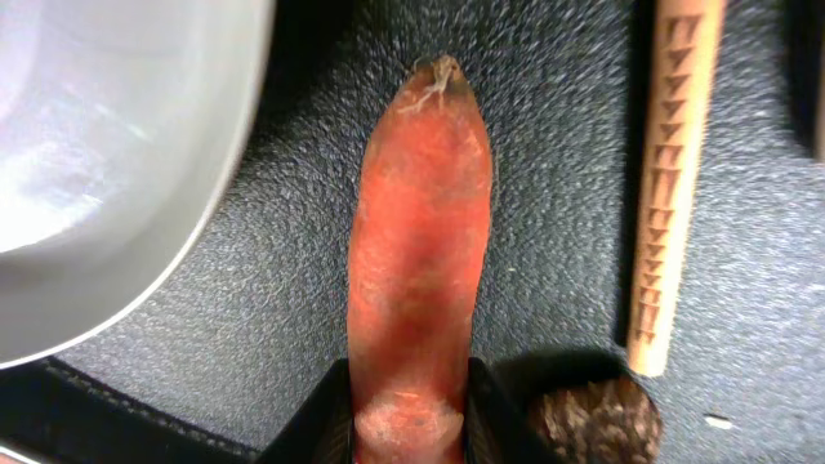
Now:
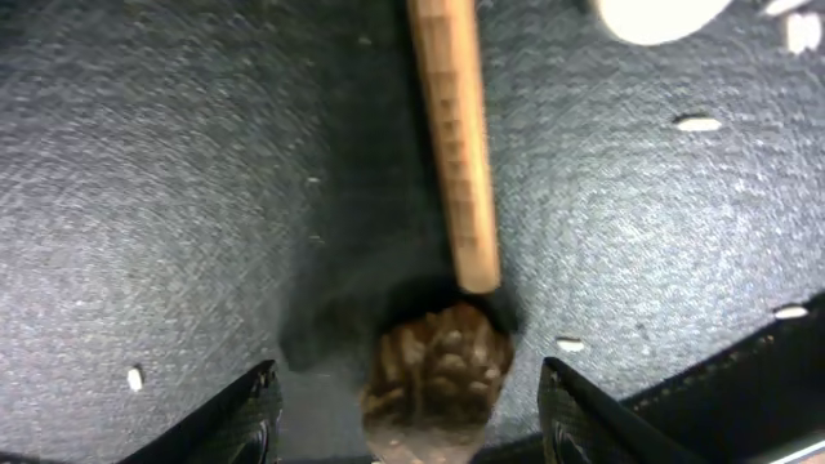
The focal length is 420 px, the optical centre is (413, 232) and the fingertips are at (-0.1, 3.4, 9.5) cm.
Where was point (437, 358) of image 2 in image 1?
[600, 427]
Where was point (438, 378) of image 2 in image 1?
[601, 445]
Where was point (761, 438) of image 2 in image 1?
out of view
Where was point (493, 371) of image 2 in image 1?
[650, 445]
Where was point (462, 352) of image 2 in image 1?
[624, 425]
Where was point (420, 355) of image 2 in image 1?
[583, 420]
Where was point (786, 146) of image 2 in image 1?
out of view
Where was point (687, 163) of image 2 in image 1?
out of view
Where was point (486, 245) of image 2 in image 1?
[661, 340]
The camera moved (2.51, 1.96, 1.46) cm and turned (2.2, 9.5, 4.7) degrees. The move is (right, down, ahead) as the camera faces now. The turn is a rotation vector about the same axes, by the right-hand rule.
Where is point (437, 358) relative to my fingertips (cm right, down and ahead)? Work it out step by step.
Match in image 1: (600, 427)
Lens distortion: small
With the camera's turn undone = (600, 427) rotated by (-2.2, -9.5, -4.7) degrees = (539, 422)
Disparity in x = 539 - 437 = 102 px
Pixels from centre = 539 - 413 = 126 px
Depth = (focal length · move right - pixels from centre · move ahead) / disparity = (420 · 2.51 - 126 · 1.46) / 102 = (1054.2 - 183.96) / 102 = 870.24 / 102 = 8.5 cm
Right of the camera = (x - centre x) · depth / focal length = (437 - 413) · 8.5 / 420 = 0.5 cm
Down from the camera = (y - centre y) · depth / focal length = (358 - 232) · 8.5 / 420 = 2.5 cm
From the fingertips = (right, down, depth) - fingertips = (0.5, 2.5, 8.5) - (-0.1, 3.4, 9.5) = (0.6, -0.9, -1.0) cm
Between the fingers? maybe
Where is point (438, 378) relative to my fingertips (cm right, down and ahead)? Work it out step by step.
Match in image 1: (601, 445)
Lens distortion: small
With the camera's turn undone = (601, 445) rotated by (-2.2, -9.5, -4.7) degrees = (542, 439)
Disparity in x = 542 - 438 = 104 px
Pixels from centre = 542 - 413 = 129 px
Depth = (focal length · move right - pixels from centre · move ahead) / disparity = (420 · 2.51 - 129 · 1.46) / 104 = (1054.2 - 188.34) / 104 = 865.86 / 104 = 8.3 cm
Right of the camera = (x - centre x) · depth / focal length = (438 - 413) · 8.3 / 420 = 0.5 cm
Down from the camera = (y - centre y) · depth / focal length = (378 - 232) · 8.3 / 420 = 2.9 cm
From the fingertips = (right, down, depth) - fingertips = (0.5, 2.9, 8.3) - (-0.1, 3.4, 9.5) = (0.6, -0.5, -1.2) cm
Between the fingers? yes
